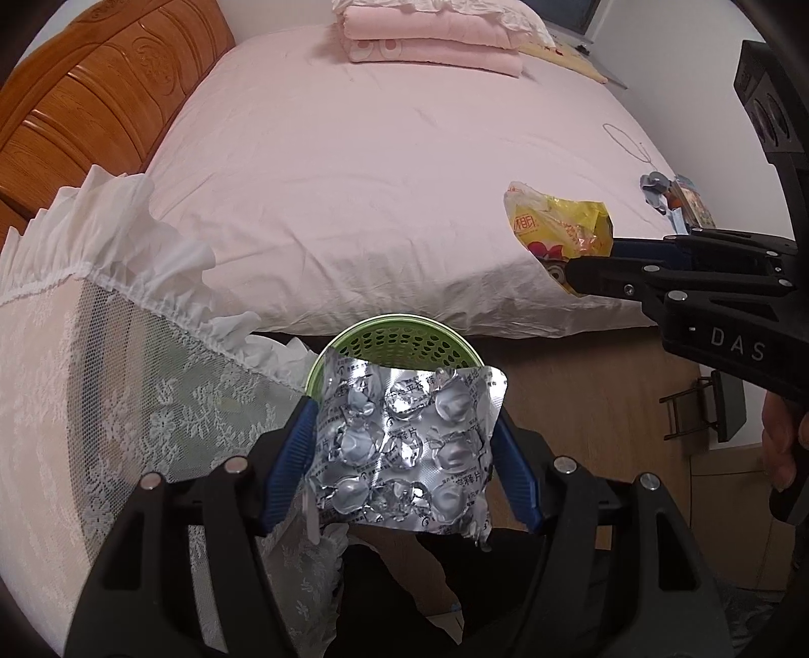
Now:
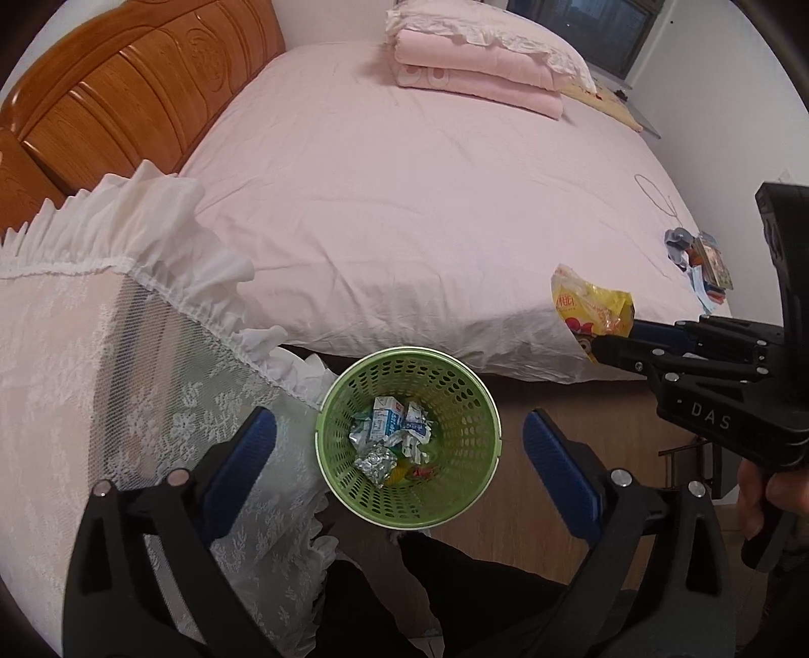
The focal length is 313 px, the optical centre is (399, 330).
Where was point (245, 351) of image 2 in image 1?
[217, 340]
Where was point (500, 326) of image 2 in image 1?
[480, 283]
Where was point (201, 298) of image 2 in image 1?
[163, 291]
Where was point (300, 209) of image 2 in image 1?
[263, 194]
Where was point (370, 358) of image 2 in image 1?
[348, 331]
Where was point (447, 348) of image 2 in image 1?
[428, 313]
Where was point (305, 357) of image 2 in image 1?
[286, 342]
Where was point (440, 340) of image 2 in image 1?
[419, 305]
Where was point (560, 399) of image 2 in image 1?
[553, 355]
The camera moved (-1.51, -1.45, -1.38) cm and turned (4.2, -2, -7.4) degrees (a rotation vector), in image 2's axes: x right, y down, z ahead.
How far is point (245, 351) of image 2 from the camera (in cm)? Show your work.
In image 1: (217, 340)
Lens distortion: too large to triangulate
Depth by eye ~ 30.1 cm
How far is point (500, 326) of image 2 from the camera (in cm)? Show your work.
In image 1: (480, 283)
Lens distortion: small
With the camera's turn undone = (480, 283) rotated by (-4.2, 2, 7.4) degrees = (495, 317)
Shift in y = 317 - 326 = -9 px, too small to triangulate
Depth by eye ~ 54.6 cm
